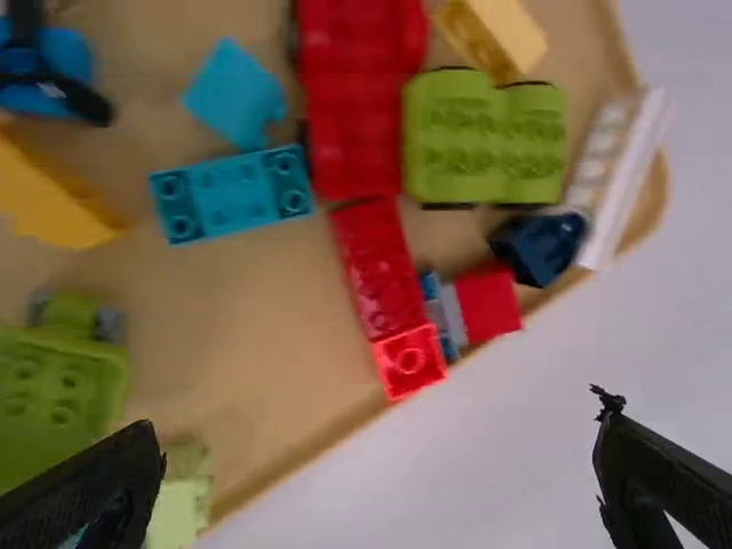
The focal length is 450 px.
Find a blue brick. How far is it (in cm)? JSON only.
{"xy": [214, 199], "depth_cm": 18.9}
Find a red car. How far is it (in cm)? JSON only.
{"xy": [359, 48], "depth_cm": 18.9}
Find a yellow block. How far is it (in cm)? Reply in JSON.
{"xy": [52, 206], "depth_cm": 16.4}
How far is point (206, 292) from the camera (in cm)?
21.3
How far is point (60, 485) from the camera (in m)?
0.066
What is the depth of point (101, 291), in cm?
20.1
